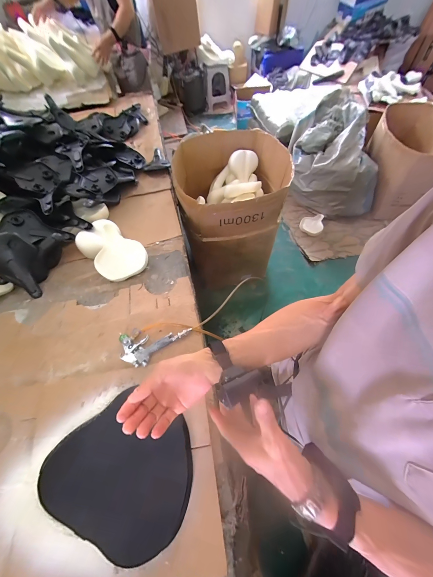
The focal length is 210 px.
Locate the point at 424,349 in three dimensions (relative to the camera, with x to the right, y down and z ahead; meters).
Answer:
(0.206, 0.060, 0.209)

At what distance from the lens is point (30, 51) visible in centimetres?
156.7

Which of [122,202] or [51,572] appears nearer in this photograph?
[51,572]

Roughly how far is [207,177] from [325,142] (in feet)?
3.730

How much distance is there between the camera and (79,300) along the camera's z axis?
2.748ft

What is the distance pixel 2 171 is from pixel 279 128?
2.062 metres

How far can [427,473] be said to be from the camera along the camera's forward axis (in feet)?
0.723

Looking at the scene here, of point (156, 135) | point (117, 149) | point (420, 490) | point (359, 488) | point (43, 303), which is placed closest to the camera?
point (420, 490)

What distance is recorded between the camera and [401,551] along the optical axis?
0.759ft

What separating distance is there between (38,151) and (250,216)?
3.814 ft

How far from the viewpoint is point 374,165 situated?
173.0 cm

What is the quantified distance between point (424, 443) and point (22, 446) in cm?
86.9

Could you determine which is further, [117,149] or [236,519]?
[117,149]

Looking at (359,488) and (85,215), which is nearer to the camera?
(359,488)

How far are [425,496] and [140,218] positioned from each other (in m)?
1.295

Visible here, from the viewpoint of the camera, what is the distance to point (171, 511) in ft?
1.663

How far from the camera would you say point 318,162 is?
171.5 cm

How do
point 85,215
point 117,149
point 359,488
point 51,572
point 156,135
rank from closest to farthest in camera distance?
1. point 359,488
2. point 51,572
3. point 85,215
4. point 117,149
5. point 156,135

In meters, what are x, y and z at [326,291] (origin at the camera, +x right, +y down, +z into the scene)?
(0.902, 0.026, 1.733)

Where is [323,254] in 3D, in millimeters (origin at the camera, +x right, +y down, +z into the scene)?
(931, -296, 1846)

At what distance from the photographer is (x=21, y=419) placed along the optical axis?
60.9cm

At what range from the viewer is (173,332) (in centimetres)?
73.1

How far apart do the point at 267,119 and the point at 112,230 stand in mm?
2039
